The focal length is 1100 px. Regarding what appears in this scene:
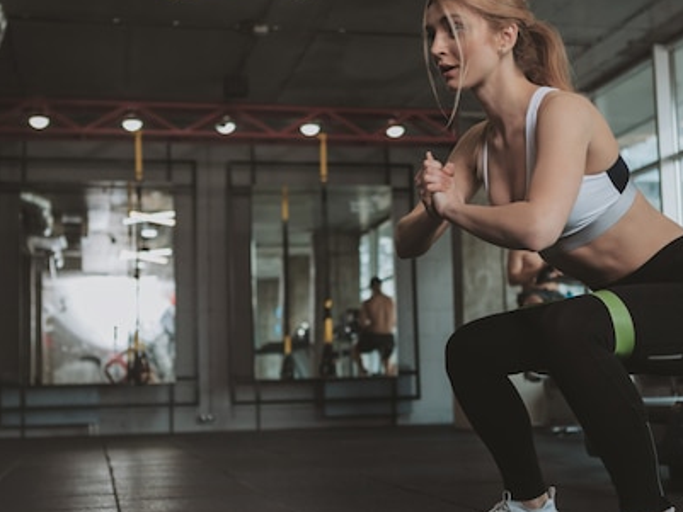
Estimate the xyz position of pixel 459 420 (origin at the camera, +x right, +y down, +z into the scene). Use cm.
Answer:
(111, 156, 1028)

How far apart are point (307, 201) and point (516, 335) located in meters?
8.66

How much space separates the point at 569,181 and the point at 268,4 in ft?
21.4

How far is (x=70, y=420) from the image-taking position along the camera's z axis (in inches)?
418

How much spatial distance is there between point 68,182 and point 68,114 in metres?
0.78

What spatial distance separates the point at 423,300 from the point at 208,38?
3.96 metres

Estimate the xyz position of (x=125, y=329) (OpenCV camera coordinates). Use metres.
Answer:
(-2.05, 0.69, 10.39)

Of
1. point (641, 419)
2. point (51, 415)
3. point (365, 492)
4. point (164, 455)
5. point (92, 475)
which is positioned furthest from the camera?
point (51, 415)

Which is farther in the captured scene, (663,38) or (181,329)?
(181,329)

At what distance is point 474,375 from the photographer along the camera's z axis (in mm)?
2290

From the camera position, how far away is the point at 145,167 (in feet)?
36.7

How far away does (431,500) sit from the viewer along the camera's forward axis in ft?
12.0

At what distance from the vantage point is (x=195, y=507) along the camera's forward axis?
3.64 m

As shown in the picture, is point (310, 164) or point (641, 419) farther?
point (310, 164)

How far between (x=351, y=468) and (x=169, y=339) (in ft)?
18.0

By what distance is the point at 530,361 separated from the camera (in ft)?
7.23

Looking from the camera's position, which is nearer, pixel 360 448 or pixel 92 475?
pixel 92 475

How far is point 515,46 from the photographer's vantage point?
2316 millimetres

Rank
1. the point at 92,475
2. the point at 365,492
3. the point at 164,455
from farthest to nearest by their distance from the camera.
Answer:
1. the point at 164,455
2. the point at 92,475
3. the point at 365,492

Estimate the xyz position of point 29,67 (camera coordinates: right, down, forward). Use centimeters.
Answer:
(-270, -163, 956)

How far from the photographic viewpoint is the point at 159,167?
1122 centimetres

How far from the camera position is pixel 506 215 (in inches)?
77.8

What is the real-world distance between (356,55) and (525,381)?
3285mm
